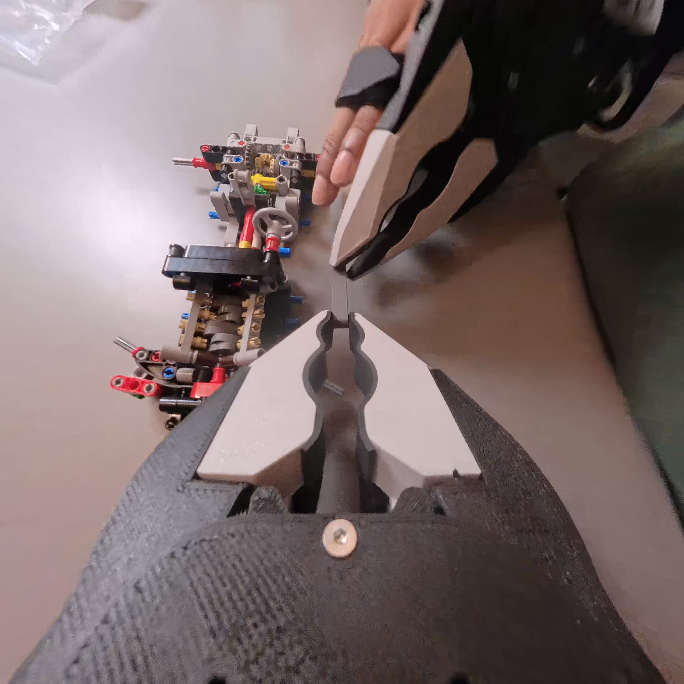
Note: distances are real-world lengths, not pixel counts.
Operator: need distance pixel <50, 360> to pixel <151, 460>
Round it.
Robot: 17 cm
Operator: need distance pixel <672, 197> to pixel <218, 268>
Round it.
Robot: 25 cm
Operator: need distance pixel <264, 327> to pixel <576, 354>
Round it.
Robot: 20 cm
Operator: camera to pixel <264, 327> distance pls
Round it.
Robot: 18 cm
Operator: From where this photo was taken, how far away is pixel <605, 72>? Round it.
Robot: 14 cm
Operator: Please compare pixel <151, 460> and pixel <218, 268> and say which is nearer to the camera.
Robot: Pixel <151, 460>
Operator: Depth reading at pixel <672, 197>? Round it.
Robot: 16 cm
